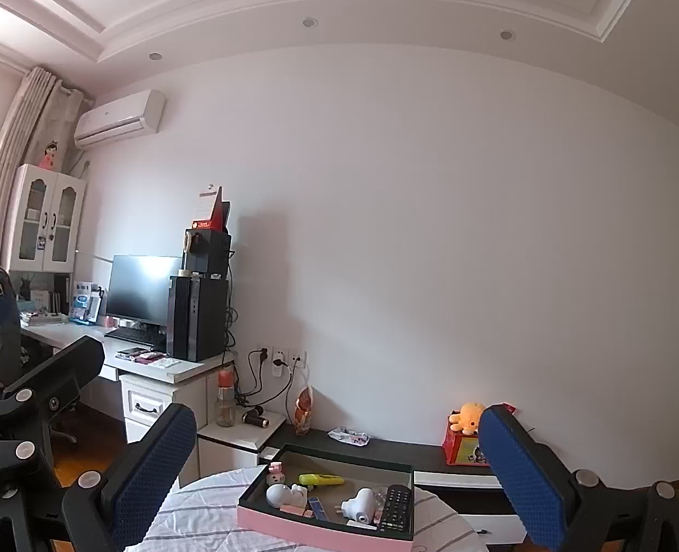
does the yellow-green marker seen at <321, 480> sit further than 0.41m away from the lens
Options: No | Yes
Yes
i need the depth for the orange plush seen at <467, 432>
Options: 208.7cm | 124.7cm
124.7cm
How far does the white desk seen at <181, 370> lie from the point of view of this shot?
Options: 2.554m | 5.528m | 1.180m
1.180m
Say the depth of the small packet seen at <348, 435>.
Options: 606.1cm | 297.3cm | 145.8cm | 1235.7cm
145.8cm
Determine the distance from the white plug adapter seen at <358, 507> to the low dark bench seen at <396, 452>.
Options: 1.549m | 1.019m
1.019m
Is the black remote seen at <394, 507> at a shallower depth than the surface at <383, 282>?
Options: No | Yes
Yes
